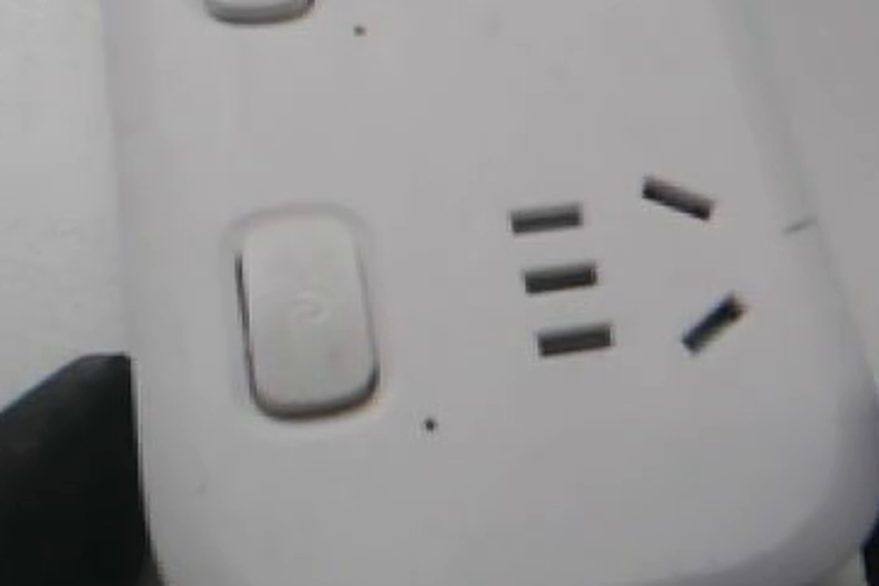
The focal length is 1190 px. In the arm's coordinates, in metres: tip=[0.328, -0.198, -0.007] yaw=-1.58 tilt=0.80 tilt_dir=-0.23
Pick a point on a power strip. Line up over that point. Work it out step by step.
Power strip: at (502, 386)
Where the gripper would land: (518, 493)
Error right in the image: about -0.005 m
Error up in the image: about 0.007 m
Image right, in the arm's axes = (cos(yaw), sin(yaw)) = (cos(-1.58), sin(-1.58)) = (-0.009, -1.000)
Image up, in the arm's axes = (-sin(yaw), cos(yaw)) = (1.000, -0.009)
Move = error right * image right + error up * image up = -0.005 * (-0.009, -1.000) + 0.007 * (1.000, -0.009) = (0.007, 0.005) m
Target = tip + move = (0.328, -0.198) + (0.007, 0.005) = (0.335, -0.193) m
Distance to move = sqrt(0.007^2 + 0.005^2) = 0.009 m
Lined up already (within 0.02 m)? 0.009 < 0.02, so yes
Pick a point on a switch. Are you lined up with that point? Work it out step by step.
Switch: at (303, 284)
Where the gripper would land: (518, 493)
Error right in the image: about -0.023 m
Error up in the image: about 0.016 m
Image right, in the arm's axes = (cos(yaw), sin(yaw)) = (cos(-1.58), sin(-1.58)) = (-0.009, -1.000)
Image up, in the arm's axes = (-sin(yaw), cos(yaw)) = (1.000, -0.009)
Move = error right * image right + error up * image up = -0.023 * (-0.009, -1.000) + 0.016 * (1.000, -0.009) = (0.016, 0.023) m
Target = tip + move = (0.328, -0.198) + (0.016, 0.023) = (0.344, -0.175) m
Distance to move = sqrt(0.016^2 + 0.023^2) = 0.028 m
Lined up (within 0.02 m)? 0.028 >= 0.02, so no
